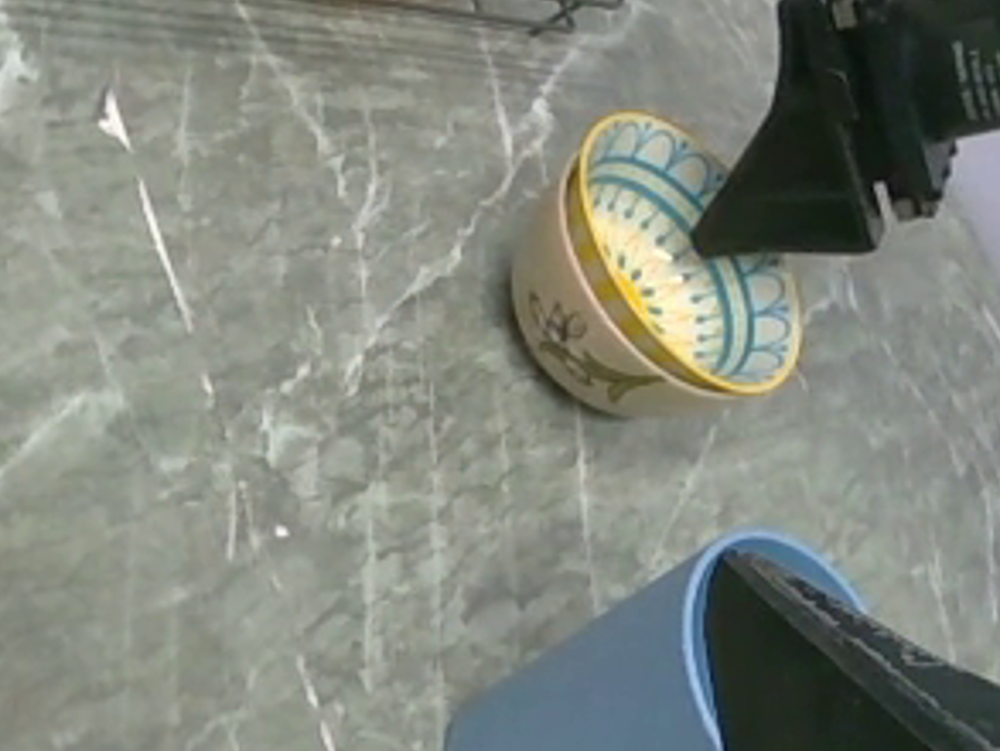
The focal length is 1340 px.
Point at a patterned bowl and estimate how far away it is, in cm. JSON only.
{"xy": [711, 322], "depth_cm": 56.5}
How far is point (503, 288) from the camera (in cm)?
56.6
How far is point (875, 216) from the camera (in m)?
0.498
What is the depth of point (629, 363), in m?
0.505
